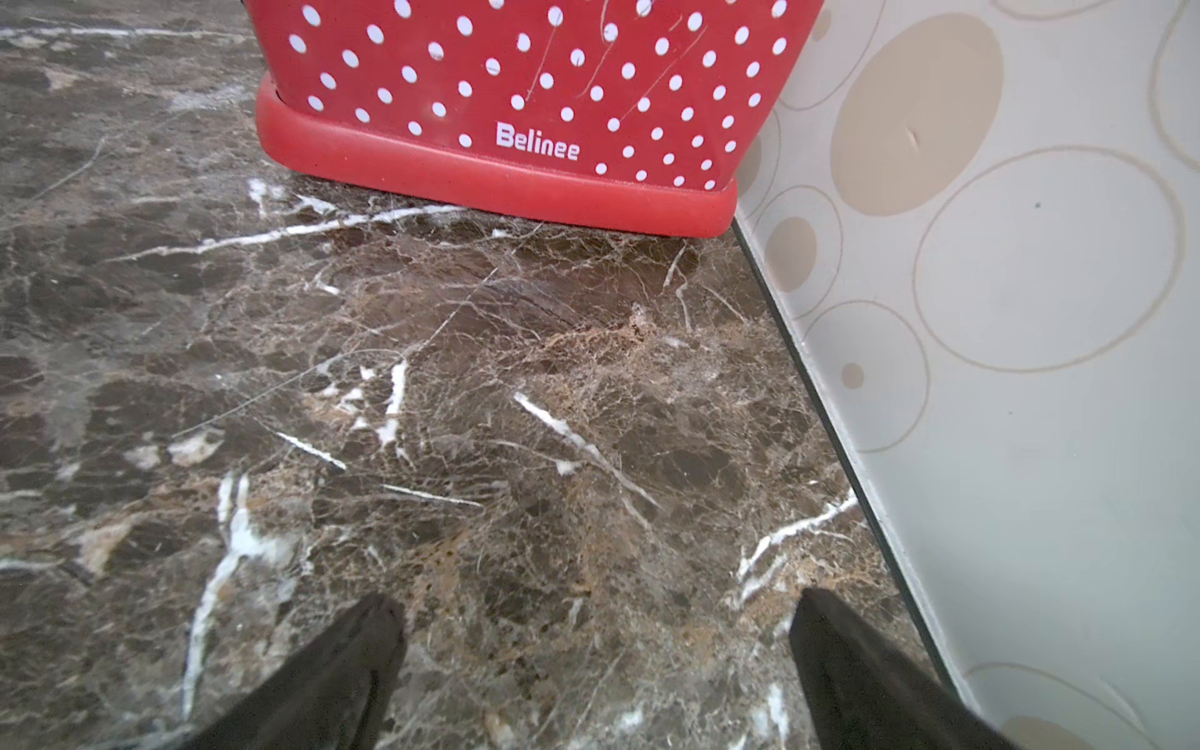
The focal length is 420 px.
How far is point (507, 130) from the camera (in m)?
0.21
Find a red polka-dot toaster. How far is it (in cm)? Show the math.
Location: (585, 113)
Edge pixels: (257, 118), (765, 118)
Span in pixels = 765 - 257 = 508 px
Actual span: about 25.9 cm
Depth = focal length * actual span / span in pixels = 420 * 25.9 / 508 = 21.4 cm
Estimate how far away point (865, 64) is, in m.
0.29
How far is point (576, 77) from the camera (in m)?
0.20
